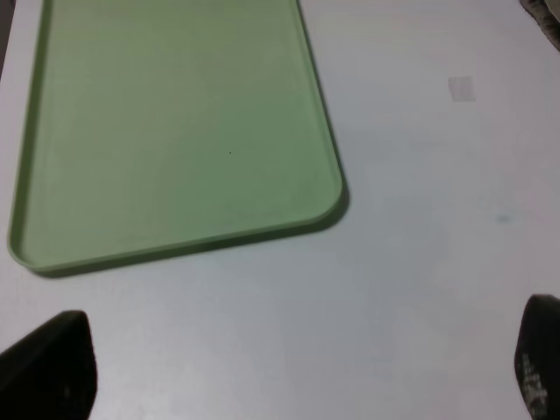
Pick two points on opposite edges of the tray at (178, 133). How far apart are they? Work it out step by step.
Physical size ~ 24.8 cm
Opposite edges: (24, 136), (330, 136)
Size in the image = 330 - 24 = 306 px
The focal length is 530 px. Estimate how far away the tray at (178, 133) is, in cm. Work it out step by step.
Distance = focal length * physical size / size in the image = 530 * 24.8 / 306 = 43.0 cm
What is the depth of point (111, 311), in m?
0.365
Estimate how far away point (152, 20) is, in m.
0.503
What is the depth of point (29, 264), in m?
0.375
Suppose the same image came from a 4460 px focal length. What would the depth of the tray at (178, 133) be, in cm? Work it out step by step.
Distance = focal length * physical size / size in the image = 4460 * 24.8 / 306 = 361.5 cm
